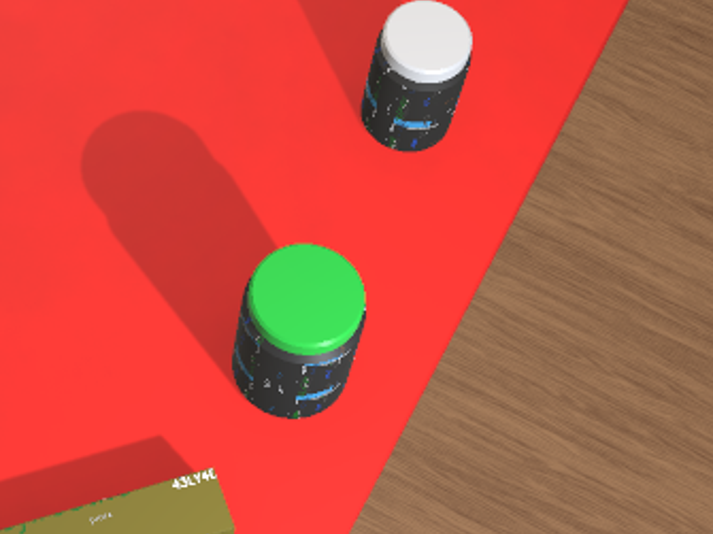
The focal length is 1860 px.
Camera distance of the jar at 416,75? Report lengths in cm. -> 129
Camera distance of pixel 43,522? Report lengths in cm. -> 117
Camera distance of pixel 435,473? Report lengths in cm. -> 206
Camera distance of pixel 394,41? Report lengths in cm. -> 129
